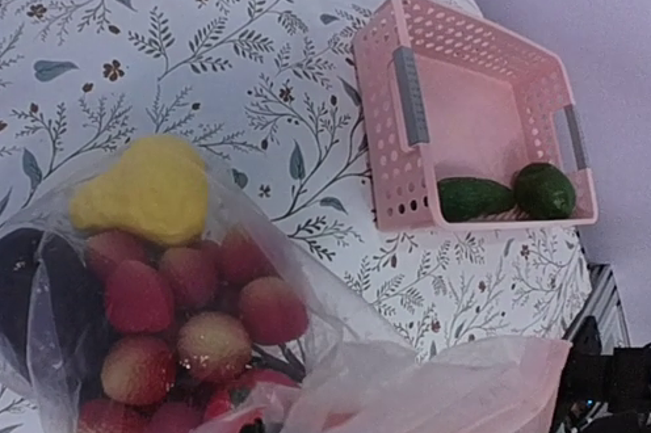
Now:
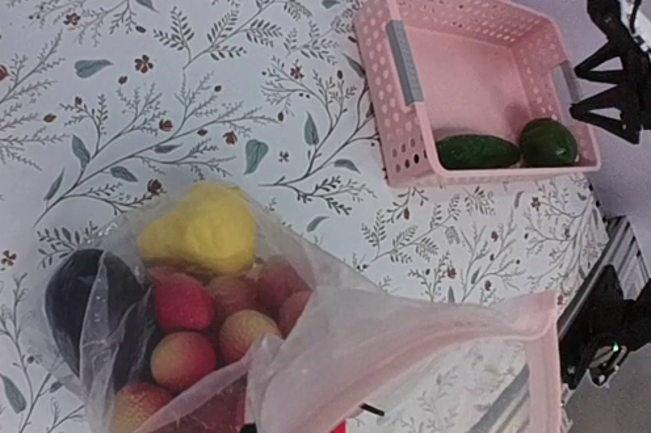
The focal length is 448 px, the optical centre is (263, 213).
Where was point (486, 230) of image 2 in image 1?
[474, 280]
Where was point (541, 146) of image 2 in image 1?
[539, 195]
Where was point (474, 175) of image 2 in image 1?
[473, 228]
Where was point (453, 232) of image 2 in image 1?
[440, 282]
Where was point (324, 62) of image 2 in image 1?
[318, 85]
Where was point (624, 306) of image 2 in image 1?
[604, 362]
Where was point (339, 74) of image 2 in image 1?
[333, 99]
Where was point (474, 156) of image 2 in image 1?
[472, 203]
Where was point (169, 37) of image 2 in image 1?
[146, 41]
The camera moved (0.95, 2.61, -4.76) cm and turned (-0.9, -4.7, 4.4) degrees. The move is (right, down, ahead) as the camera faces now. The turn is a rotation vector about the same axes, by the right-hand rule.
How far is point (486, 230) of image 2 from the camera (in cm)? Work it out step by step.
Same point in image 1: (474, 280)
Lens distortion: too large to triangulate
Depth by eye ≈ 45.1 cm
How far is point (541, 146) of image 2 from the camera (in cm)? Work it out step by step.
Same point in image 1: (539, 195)
Lens distortion: too large to triangulate
Depth by eye ≈ 44.4 cm
